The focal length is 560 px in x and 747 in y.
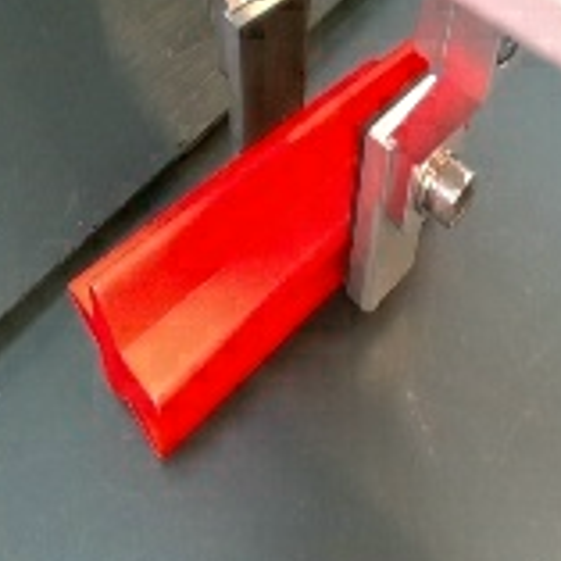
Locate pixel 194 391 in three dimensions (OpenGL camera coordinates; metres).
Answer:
(-0.019, -0.018, -0.121)

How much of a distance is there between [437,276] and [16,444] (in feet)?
0.367

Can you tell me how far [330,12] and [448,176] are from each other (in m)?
0.128

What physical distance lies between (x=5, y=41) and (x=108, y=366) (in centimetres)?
7.2

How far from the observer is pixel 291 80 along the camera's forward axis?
0.497 feet

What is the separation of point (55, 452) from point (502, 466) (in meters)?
0.102

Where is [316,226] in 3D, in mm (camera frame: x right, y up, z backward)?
(9, 10, -136)

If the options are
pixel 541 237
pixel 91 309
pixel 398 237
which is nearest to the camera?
pixel 91 309

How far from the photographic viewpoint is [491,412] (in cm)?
13.0

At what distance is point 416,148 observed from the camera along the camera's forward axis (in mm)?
122

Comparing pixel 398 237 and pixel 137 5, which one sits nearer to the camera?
pixel 398 237

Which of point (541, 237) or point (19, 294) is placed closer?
point (19, 294)

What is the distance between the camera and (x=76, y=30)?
0.517 feet

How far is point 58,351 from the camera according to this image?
0.142 m

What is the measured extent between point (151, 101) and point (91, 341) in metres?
0.058

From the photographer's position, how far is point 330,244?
0.136 meters

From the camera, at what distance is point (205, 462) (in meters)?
0.125

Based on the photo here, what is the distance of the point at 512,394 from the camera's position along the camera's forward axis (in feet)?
0.436

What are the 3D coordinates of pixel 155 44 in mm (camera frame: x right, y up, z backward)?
(-38, 53, -172)

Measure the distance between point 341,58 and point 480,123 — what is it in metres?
0.055

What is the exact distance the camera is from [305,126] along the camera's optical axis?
0.445 ft

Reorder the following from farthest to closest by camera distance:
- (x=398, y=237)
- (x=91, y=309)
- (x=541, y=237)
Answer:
1. (x=541, y=237)
2. (x=398, y=237)
3. (x=91, y=309)
